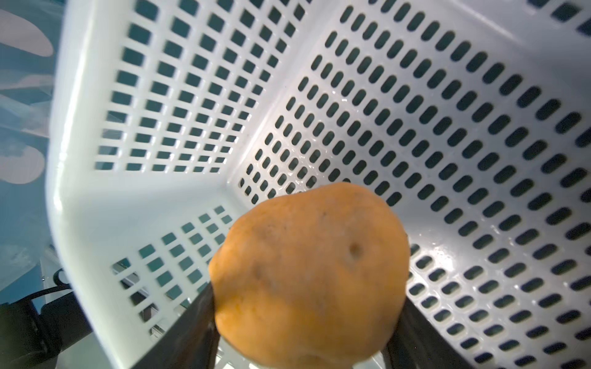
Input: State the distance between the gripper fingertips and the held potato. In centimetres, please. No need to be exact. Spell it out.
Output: three centimetres
